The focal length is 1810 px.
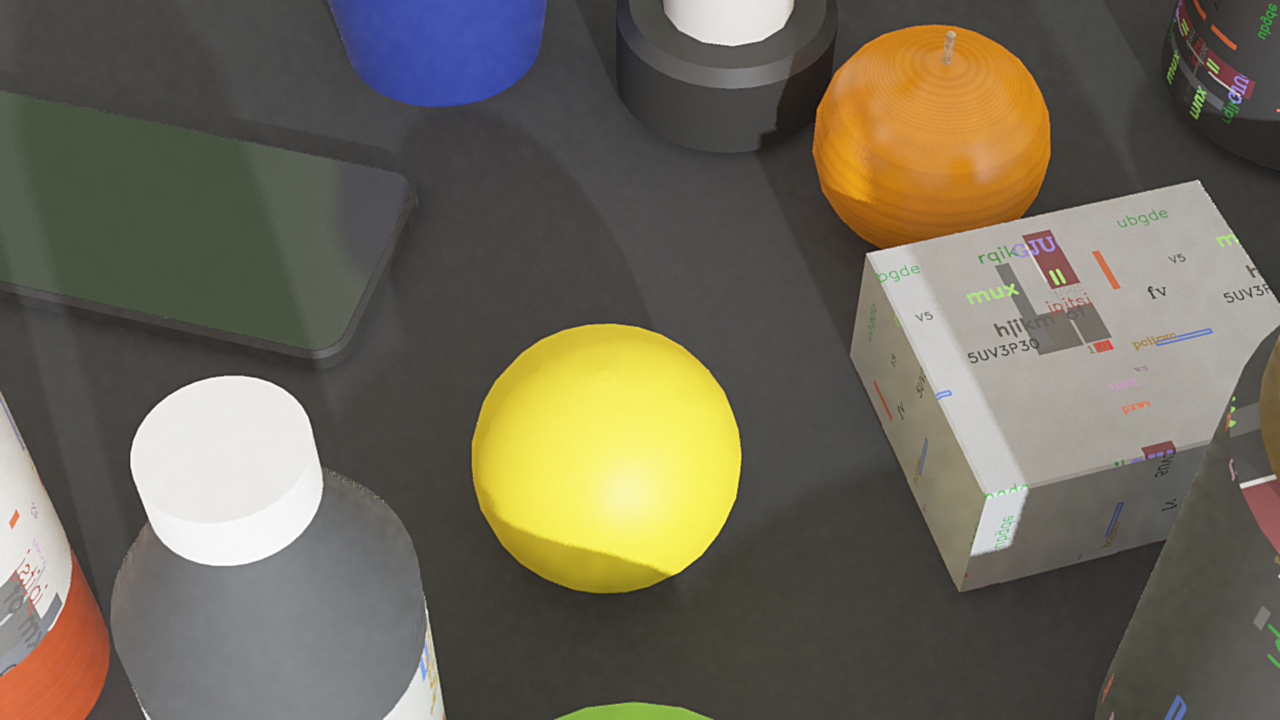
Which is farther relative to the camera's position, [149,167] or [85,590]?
[149,167]

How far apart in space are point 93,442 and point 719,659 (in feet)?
0.593

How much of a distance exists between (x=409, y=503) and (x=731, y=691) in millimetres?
100

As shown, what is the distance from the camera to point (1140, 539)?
1.539 ft

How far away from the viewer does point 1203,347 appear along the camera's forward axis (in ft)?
1.497

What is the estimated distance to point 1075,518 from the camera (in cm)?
44.9

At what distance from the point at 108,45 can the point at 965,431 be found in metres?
0.316

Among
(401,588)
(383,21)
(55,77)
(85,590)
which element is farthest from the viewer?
(55,77)

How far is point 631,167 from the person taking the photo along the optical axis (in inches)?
21.88

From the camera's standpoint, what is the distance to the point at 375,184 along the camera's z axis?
0.539 m

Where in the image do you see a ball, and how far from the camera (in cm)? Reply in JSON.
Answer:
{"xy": [606, 458], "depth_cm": 41.6}

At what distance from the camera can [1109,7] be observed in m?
0.602

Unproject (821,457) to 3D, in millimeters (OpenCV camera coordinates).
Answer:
(49, 26, 490)

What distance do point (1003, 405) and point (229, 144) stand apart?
0.250 metres

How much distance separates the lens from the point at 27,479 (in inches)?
15.33

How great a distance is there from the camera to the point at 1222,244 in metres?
0.477

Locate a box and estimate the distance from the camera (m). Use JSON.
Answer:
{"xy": [1059, 374], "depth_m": 0.451}

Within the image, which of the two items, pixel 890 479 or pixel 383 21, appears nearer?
pixel 890 479

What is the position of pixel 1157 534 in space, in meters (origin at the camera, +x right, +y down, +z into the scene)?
(0.135, 0.045, 0.470)
